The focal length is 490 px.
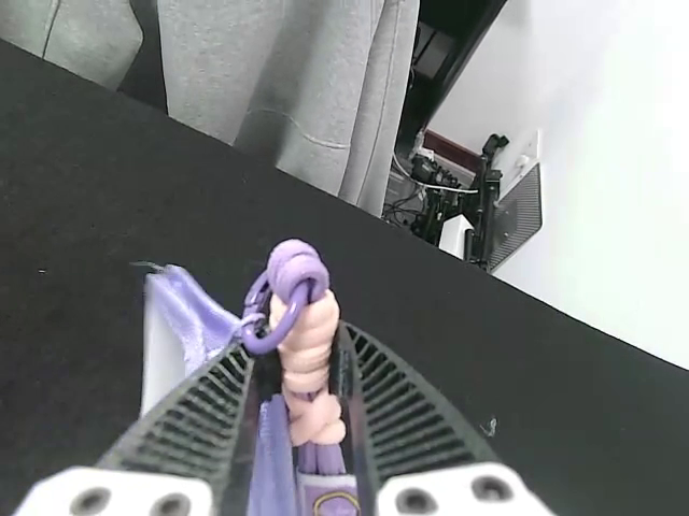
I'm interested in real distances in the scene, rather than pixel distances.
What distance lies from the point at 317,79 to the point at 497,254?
0.88 meters

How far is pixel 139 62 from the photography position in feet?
2.20

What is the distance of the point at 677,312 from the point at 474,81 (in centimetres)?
119.0

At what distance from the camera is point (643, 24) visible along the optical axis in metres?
1.10

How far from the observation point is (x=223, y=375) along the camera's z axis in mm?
110

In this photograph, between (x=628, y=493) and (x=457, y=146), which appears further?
(x=457, y=146)

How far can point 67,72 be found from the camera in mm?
503

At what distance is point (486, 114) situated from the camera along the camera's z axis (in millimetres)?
1695

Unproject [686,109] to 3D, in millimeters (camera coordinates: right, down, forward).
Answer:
(605, -252, 847)

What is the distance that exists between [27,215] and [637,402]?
585 mm

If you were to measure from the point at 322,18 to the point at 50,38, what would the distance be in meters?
0.33

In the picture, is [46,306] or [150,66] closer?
[46,306]

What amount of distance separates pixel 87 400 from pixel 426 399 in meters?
0.31

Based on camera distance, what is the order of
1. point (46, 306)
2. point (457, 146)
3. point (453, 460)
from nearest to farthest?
1. point (453, 460)
2. point (46, 306)
3. point (457, 146)

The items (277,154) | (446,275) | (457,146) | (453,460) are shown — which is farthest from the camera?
(457,146)

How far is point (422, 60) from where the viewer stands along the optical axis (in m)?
1.78

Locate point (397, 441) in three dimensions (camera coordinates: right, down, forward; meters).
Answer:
(0.011, 0.035, 0.090)

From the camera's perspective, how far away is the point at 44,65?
19.68 inches

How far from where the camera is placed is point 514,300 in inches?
20.22

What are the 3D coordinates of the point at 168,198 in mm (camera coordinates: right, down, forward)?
(-157, -51, 452)

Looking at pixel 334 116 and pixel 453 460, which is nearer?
pixel 453 460

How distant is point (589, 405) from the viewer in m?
0.46

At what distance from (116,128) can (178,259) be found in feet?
0.54
